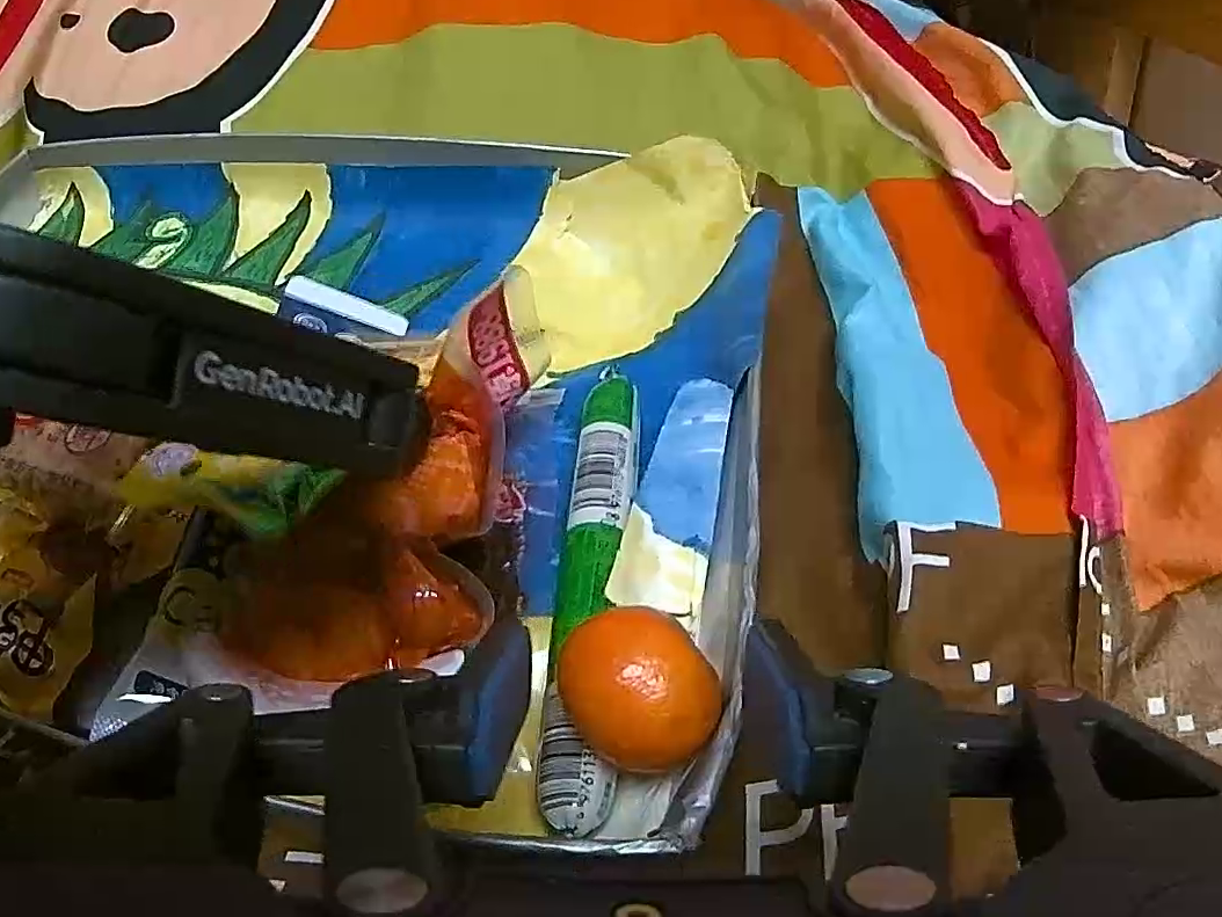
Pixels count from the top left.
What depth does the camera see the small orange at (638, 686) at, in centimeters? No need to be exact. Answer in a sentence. The range from the camera to the small orange at (638, 686) is 16 cm.
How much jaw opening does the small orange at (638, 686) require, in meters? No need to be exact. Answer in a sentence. The real width of the small orange at (638, 686) is roughly 0.03 m.
